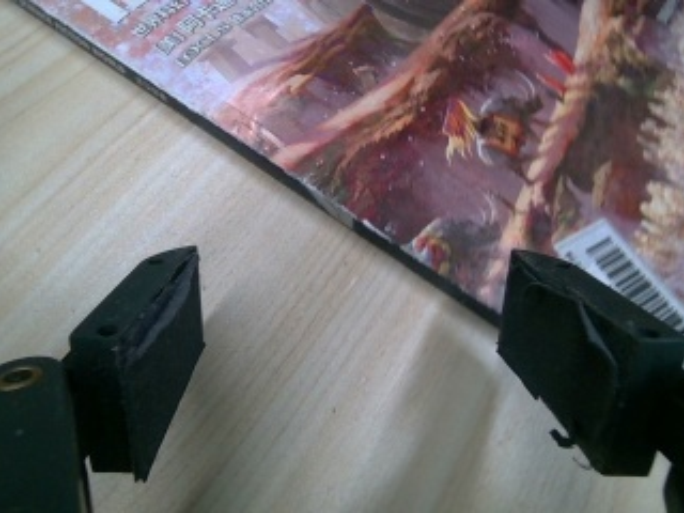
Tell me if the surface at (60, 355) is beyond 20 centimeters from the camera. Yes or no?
no
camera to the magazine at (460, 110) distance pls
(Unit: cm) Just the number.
14.0
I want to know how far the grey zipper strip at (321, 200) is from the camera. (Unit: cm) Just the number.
grey zipper strip not visible
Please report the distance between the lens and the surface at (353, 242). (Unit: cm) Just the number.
12.1
